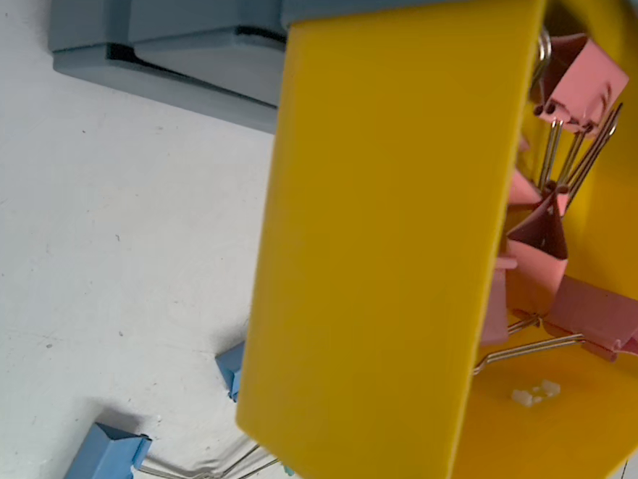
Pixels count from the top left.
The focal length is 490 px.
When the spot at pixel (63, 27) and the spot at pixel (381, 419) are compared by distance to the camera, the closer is the spot at pixel (381, 419).
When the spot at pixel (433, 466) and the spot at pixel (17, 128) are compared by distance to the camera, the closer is the spot at pixel (433, 466).
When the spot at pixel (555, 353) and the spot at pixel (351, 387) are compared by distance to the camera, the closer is the spot at pixel (351, 387).
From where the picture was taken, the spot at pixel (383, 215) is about 8.2 cm away.
